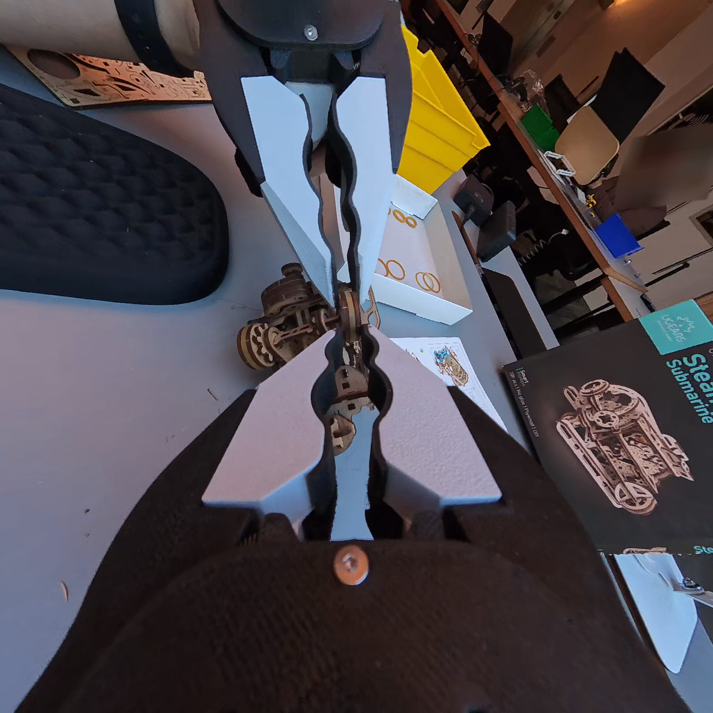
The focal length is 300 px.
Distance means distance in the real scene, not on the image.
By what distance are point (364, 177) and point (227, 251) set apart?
0.398 feet

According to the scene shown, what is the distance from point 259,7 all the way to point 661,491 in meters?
0.424

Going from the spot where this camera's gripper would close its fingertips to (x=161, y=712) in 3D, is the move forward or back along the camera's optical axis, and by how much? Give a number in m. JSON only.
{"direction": "back", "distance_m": 0.116}

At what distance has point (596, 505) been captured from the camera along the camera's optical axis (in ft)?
0.942

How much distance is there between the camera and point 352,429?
0.513 ft

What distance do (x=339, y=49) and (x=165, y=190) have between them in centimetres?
14.0

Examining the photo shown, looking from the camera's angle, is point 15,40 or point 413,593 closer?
point 413,593

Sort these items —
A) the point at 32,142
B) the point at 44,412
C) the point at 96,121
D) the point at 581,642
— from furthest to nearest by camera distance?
1. the point at 96,121
2. the point at 32,142
3. the point at 44,412
4. the point at 581,642

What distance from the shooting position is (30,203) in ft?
0.497

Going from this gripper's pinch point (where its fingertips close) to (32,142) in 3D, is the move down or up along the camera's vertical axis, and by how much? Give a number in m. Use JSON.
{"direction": "up", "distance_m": 0.104}

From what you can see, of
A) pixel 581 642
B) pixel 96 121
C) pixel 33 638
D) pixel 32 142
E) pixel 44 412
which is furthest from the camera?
pixel 96 121

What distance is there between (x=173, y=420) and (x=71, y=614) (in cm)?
8.1

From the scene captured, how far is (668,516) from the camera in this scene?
256 mm

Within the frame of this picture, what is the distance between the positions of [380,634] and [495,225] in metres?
0.567

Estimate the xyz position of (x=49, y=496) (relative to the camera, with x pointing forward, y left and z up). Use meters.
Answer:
(0.126, 0.130, -0.059)

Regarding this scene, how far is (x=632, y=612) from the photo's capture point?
322 millimetres

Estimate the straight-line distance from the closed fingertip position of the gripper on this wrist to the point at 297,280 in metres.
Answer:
0.040

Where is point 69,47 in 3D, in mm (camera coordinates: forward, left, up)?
(187, 180, 194)

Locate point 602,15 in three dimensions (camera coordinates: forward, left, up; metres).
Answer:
(4.866, -4.002, 5.555)

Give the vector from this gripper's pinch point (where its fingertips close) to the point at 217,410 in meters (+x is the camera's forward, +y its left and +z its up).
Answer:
(0.024, 0.081, -0.045)

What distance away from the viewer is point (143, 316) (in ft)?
0.578

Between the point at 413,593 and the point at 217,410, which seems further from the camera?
the point at 217,410

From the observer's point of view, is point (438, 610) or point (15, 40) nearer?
point (438, 610)

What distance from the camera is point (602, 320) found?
1.556 meters

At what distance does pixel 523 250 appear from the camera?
2.816m

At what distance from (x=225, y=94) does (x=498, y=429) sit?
0.164 m

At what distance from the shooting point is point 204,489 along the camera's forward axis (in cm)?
6.6
